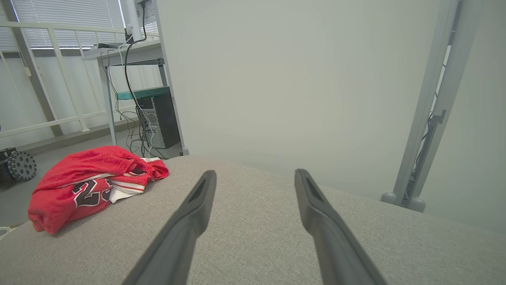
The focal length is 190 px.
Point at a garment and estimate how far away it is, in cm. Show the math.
Position in the image: (102, 174)
Endpoints: (79, 152), (105, 207)
Apparent span = sqrt((105 - 79)^2 + (207 - 152)^2) = 61 px
True span: about 12.6 cm
Depth = focal length * true span / apparent span = 190 * 12.6 / 61 = 39.2 cm
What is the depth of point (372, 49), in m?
0.498
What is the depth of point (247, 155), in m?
0.868
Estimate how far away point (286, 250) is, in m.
0.265
